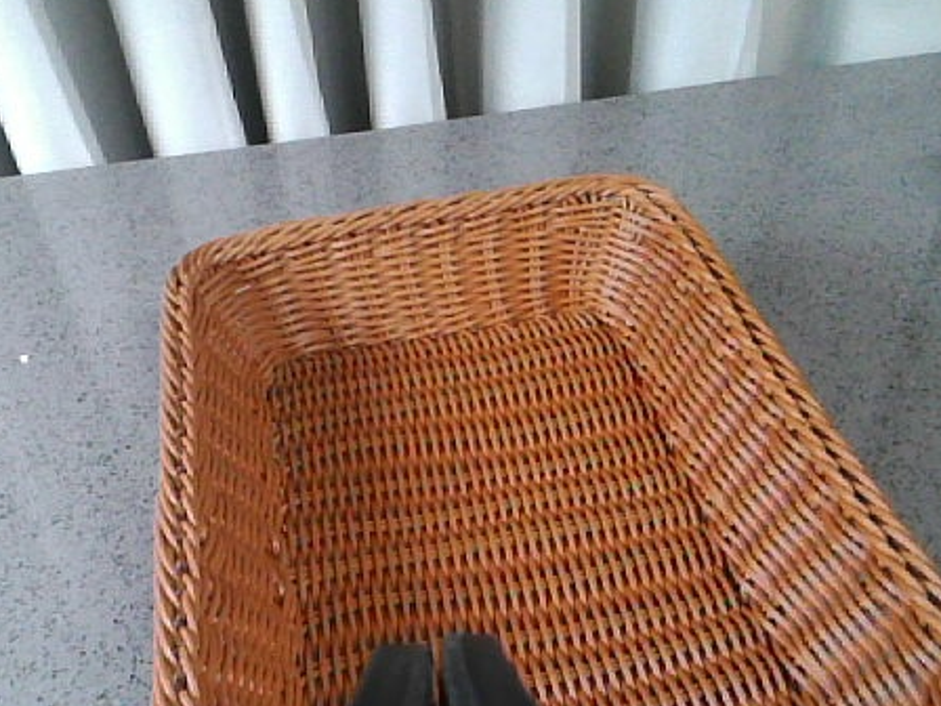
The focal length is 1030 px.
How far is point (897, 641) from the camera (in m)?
0.322
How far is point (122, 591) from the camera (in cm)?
41.6
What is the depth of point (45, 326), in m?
0.548
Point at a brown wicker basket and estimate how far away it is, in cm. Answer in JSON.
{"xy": [509, 414], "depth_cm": 45.9}
